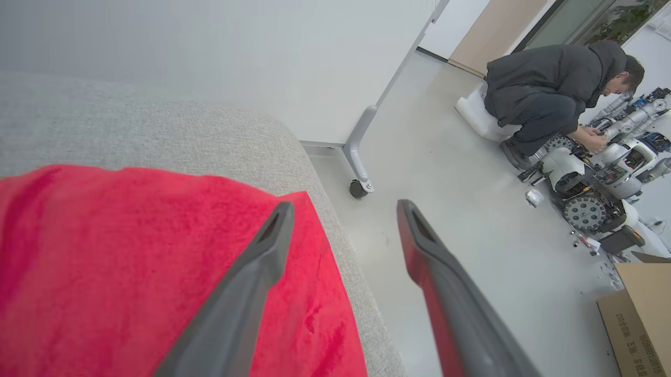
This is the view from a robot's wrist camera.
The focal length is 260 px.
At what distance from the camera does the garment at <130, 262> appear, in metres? Around 0.120 m
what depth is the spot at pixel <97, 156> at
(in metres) Around 0.186 m
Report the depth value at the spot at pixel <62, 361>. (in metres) Around 0.096 m
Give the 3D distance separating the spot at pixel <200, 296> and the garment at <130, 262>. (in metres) Around 0.036 m
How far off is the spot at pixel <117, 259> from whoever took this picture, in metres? Around 0.118 m
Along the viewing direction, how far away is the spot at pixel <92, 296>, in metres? Around 0.109 m
